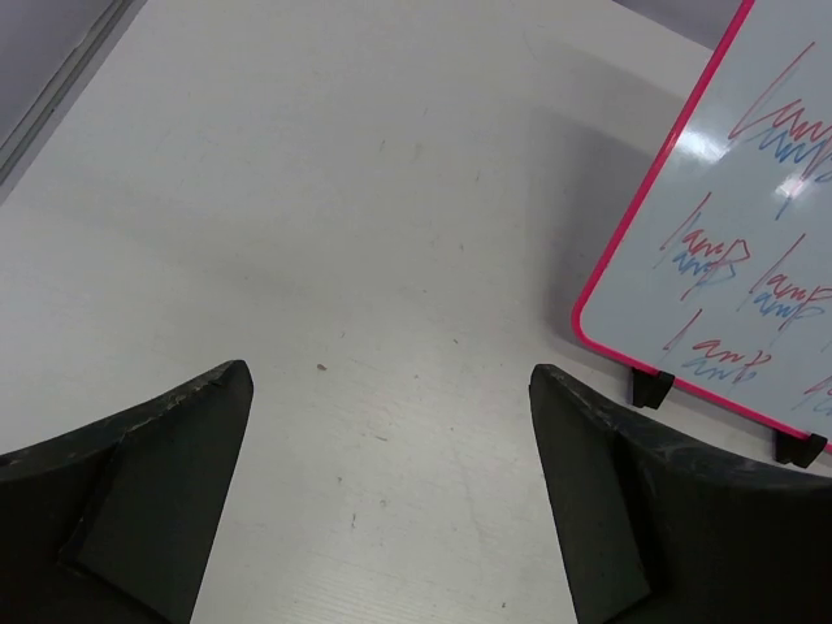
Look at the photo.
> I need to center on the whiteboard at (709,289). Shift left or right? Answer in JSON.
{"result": "right"}
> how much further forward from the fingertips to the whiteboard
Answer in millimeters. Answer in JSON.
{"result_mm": 176}
